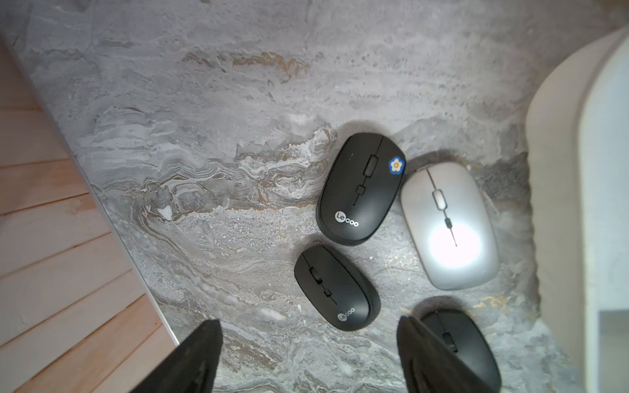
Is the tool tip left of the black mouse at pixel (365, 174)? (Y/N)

Y

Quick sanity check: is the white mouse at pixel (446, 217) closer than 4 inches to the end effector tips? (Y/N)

N

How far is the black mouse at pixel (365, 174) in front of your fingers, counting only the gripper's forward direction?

4.2 inches

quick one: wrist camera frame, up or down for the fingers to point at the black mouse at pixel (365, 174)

up

